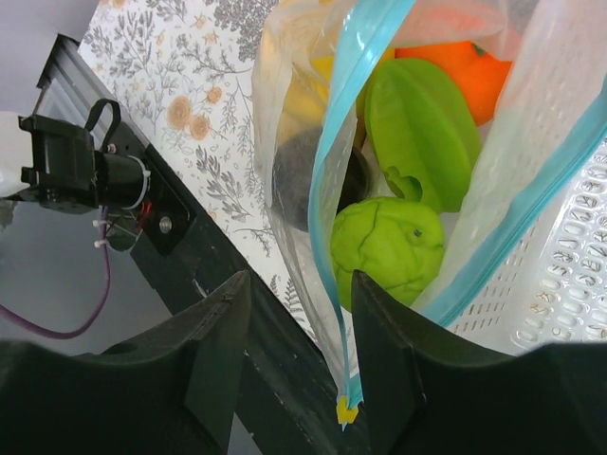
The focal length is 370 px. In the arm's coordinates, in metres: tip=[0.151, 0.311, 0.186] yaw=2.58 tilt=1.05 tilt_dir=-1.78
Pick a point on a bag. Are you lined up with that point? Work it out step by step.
Bag: pixel (355, 33)
Spot straight below the gripper: (412, 270)
Offset right in the picture ≈ 0.045 m, after correcting for the viewing angle (in raw pixels, the point is left of the landing spot)
Offset up in the picture ≈ 0.062 m
Picture right, in the arm's axes = (cos(yaw), sin(yaw)) = (cos(2.58), sin(2.58)) = (-0.846, 0.533)
Picture up, in the arm's axes = (-sin(yaw), cos(yaw)) = (-0.533, -0.846)
Move = offset right · picture right + offset up · picture up = 0.045 · (-0.846, 0.533) + 0.062 · (-0.533, -0.846) = (-0.071, -0.028) m
Goal = tip + move = (0.151, 0.311) + (-0.071, -0.028) = (0.080, 0.283) m
Length of the move = √((-0.071)² + (-0.028)²) = 0.076 m
Lined up (within 0.02 m)? 0.076 ≥ 0.02, so no
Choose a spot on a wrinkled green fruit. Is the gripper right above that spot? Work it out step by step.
Wrinkled green fruit: pixel (422, 132)
Spot straight below the gripper: (412, 270)
Offset right in the picture ≈ 0.036 m
Offset up in the picture ≈ 0.071 m
Picture right, in the arm's axes = (cos(yaw), sin(yaw)) = (cos(2.58), sin(2.58)) = (-0.846, 0.533)
Picture up, in the arm's axes = (-sin(yaw), cos(yaw)) = (-0.533, -0.846)
Move = offset right · picture right + offset up · picture up = 0.036 · (-0.846, 0.533) + 0.071 · (-0.533, -0.846) = (-0.068, -0.041) m
Goal = tip + move = (0.151, 0.311) + (-0.068, -0.041) = (0.083, 0.270) m
Length of the move = √((-0.068)² + (-0.041)²) = 0.079 m
Lined up (within 0.02 m)? 0.079 ≥ 0.02, so no
